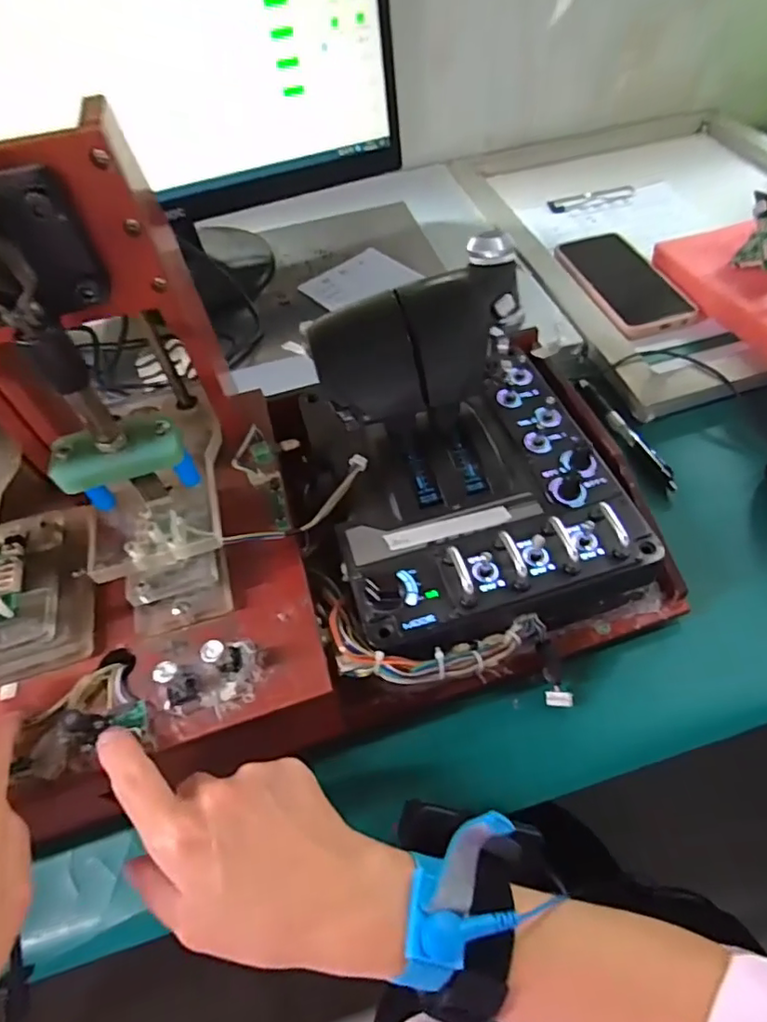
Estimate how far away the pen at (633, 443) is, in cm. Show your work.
Opposite edges: (576, 380), (676, 491)
True size parallel to the image plane ≈ 12.5 cm
Size in pixels = √((676 − 576)² + (491 − 380)²) = 149 px
Focal length ≈ 570 px
Depth = focal length × true size ÷ size in pixels = 570 × 12.5 ÷ 149 = 47.8 cm
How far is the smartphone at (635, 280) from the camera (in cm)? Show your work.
Opposite edges: (555, 249), (698, 317)
True size parallel to the image plane ≈ 16.6 cm
Size in pixels = √((698 − 555)² + (317 − 249)²) = 158 px
Depth = focal length × true size ÷ size in pixels = 570 × 16.6 ÷ 158 = 59.9 cm
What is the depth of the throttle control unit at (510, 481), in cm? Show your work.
Opposite edges: (368, 296), (565, 690)
True size parallel to the image plane ≈ 28.8 cm
Size in pixels = √((565 − 368)² + (690 − 296)²) = 441 px
Depth = focal length × true size ÷ size in pixels = 570 × 28.8 ÷ 441 = 37.2 cm
